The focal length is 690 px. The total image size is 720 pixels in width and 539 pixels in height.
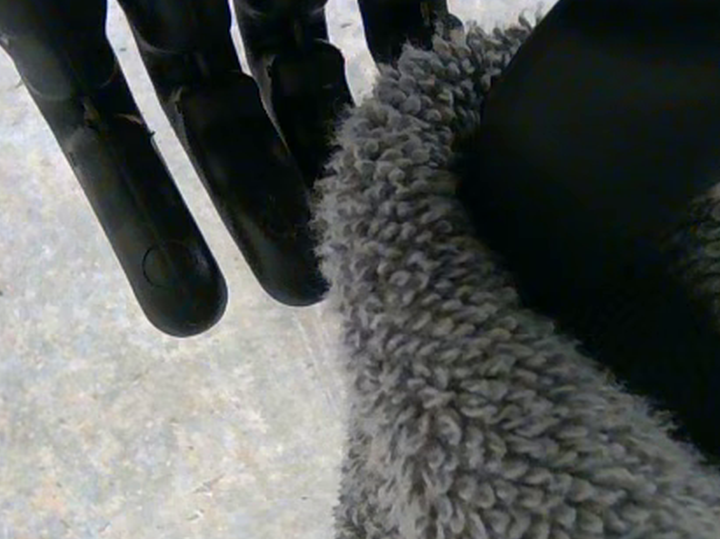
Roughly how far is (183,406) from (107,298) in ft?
0.39

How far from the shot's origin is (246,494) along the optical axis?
25.33 inches

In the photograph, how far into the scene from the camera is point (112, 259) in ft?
2.08

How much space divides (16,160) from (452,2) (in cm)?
49.2

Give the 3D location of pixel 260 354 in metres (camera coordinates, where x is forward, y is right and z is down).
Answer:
(0.667, -0.097, 0.083)

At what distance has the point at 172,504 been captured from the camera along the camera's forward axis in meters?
0.62

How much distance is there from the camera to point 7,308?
23.54 inches

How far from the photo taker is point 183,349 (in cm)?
64.3

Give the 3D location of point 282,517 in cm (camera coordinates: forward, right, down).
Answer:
(65.2, -7.4, 24.0)

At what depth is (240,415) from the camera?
652 mm

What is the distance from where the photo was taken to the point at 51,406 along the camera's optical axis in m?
0.60

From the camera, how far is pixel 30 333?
60.1 centimetres

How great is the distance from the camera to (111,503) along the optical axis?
60.3cm

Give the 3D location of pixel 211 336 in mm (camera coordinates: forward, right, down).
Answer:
(653, -141, 64)

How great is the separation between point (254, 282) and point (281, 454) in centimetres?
16.9

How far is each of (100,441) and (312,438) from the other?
0.20 metres

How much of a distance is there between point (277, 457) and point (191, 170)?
0.29m
